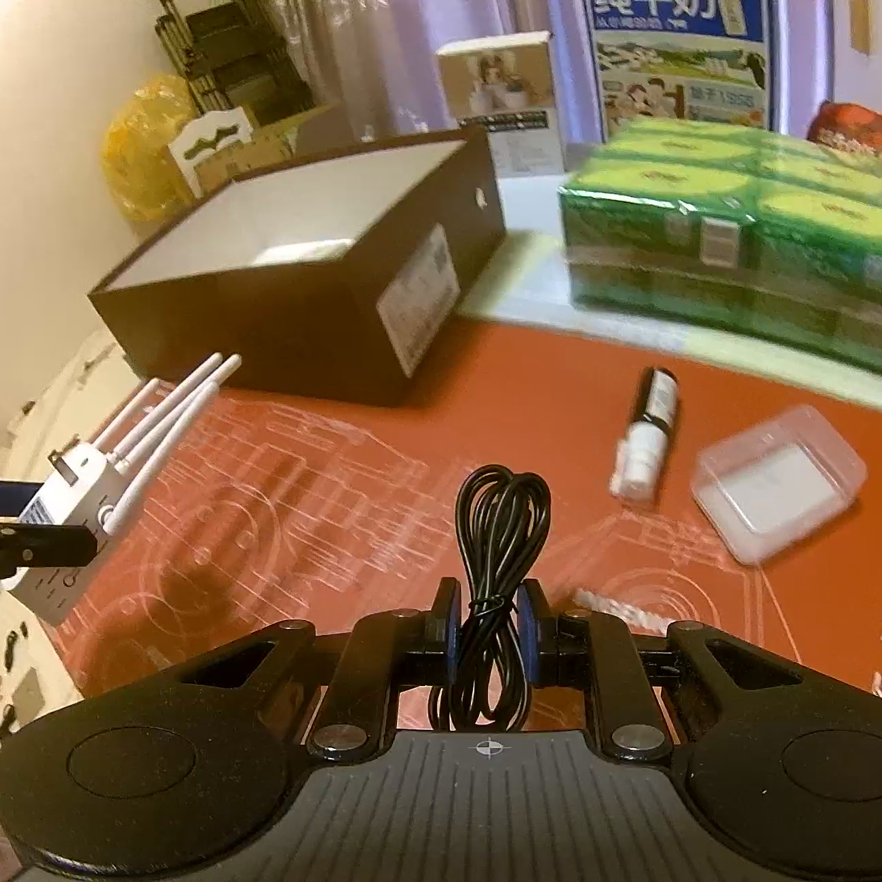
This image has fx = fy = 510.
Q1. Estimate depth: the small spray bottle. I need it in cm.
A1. 25.9 cm

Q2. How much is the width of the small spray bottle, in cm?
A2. 2.4 cm

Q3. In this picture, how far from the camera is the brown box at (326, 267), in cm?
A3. 25.4 cm

